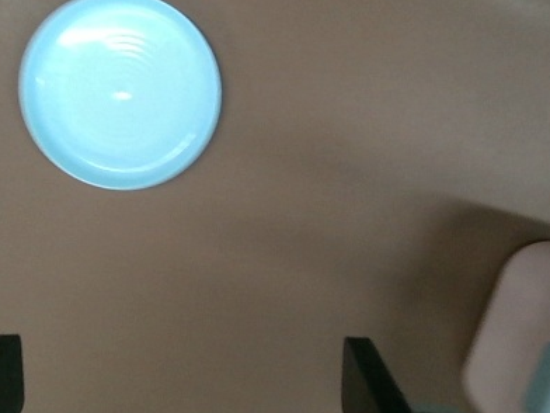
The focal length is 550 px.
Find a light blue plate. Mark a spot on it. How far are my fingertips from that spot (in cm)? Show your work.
Where the fingertips would meet: pixel (182, 367), depth ≈ 16.4 cm
Light blue plate: pixel (119, 82), depth ≈ 52.1 cm
Forward = object depth - fingertip depth = 52.1 - 16.4 = 35.7 cm
Right of the fingertips ≈ -8.2 cm
Down from the fingertips ≈ -13.9 cm
Distance = √(forward² + right² + down²) = √(35.7² + (-8.2)² + (-13.9)²) = 39.2 cm
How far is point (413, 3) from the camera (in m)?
0.528
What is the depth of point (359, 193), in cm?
55.4
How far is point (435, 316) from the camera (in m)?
0.578
